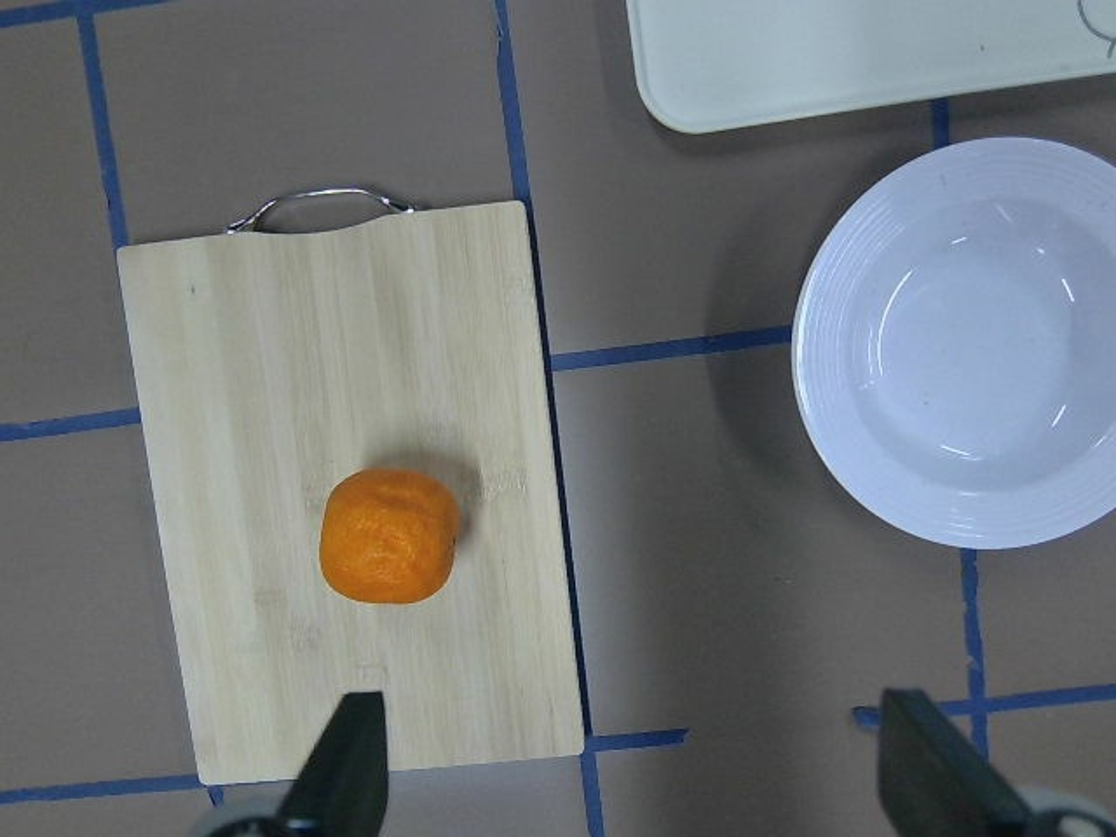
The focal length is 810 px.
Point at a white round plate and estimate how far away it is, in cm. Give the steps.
Location: (954, 321)
Edges: (954, 145), (954, 544)
Apparent size = 544 - 145 = 399 px
Real size: about 21.7 cm
Depth = focal length * real size / apparent size = 810 * 21.7 / 399 = 44.1 cm
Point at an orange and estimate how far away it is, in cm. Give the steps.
Location: (393, 522)
Edges: (380, 602), (399, 469)
Apparent size = sqrt((399 - 380)^2 + (602 - 469)^2) = 134 px
Real size: about 7.1 cm
Depth = focal length * real size / apparent size = 810 * 7.1 / 134 = 42.9 cm
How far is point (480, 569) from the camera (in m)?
0.486
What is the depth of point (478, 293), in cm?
46.9
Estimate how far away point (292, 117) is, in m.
0.471
